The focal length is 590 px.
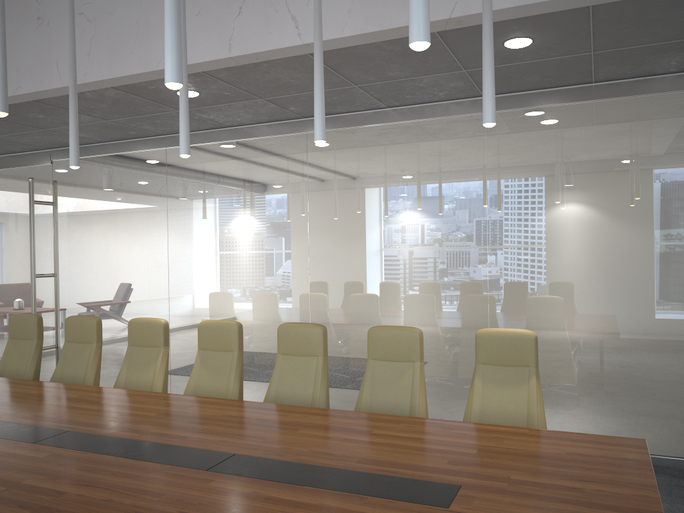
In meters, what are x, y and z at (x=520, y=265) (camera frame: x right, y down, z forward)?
(1.75, 0.09, 5.80)

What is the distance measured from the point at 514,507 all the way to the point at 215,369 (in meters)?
3.17

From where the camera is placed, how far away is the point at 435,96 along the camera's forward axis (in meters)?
5.86

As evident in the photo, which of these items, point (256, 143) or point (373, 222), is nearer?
point (373, 222)

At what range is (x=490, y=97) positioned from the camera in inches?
123

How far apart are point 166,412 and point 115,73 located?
2873mm

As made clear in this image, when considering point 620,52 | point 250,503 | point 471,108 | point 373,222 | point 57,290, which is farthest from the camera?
point 57,290

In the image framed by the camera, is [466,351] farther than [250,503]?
Yes

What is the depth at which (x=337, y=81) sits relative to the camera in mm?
5297

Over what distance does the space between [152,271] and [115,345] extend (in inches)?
46.3

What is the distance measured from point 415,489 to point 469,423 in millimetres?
1114

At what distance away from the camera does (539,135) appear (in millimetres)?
5723

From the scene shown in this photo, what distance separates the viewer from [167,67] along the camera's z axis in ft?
7.56

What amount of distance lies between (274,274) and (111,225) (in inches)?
101

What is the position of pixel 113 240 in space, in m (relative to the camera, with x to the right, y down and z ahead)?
(-3.05, -0.21, 7.89)

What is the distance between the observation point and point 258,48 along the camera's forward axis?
4.46 meters

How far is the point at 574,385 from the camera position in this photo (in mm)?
5618

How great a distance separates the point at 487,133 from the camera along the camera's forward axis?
5.92 metres

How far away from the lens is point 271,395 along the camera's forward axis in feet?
15.6

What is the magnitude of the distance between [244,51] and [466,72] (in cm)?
191

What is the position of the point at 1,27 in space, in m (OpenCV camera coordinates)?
(-1.56, -1.05, 2.72)

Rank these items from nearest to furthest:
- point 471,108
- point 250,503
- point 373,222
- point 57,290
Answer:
point 250,503 < point 471,108 < point 373,222 < point 57,290

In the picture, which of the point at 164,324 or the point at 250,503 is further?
the point at 164,324
